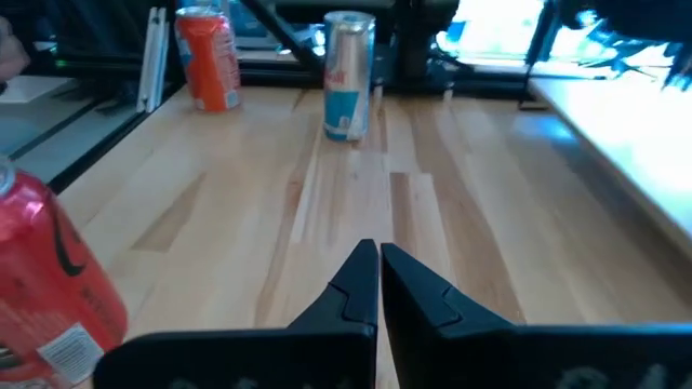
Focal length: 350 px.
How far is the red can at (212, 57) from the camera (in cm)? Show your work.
Real span: about 6.3 cm
Edge pixels: (183, 61), (236, 54)
Apparent span = sqrt((236 - 183)^2 + (61 - 54)^2) = 53 px
Depth = focal length * real span / apparent span = 350 * 6.3 / 53 = 41.6 cm
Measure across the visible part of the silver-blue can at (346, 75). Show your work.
Real span: about 5.0 cm
Edge pixels: (325, 75), (370, 75)
Apparent span = 370 - 325 = 45 px
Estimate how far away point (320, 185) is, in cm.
35.7
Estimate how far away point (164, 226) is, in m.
0.300
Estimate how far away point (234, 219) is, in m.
0.311
